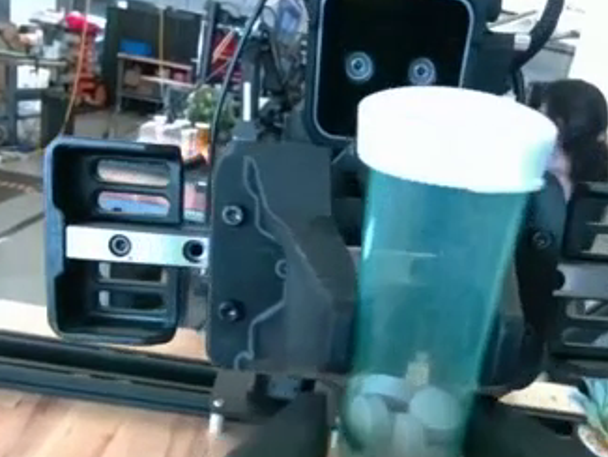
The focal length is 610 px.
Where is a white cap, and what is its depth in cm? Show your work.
Position in the image: (455, 137)
Endpoints: (358, 120), (551, 155)
Size in pixels = √((551 − 358)² + (155 − 120)²) = 196 px
True size ≈ 2.7 cm
Depth = focal length × true size / size in pixels = 610 × 2.7 / 196 = 8.4 cm
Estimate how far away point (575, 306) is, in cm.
16.5
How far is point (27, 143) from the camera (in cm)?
497.4
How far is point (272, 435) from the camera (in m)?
0.086
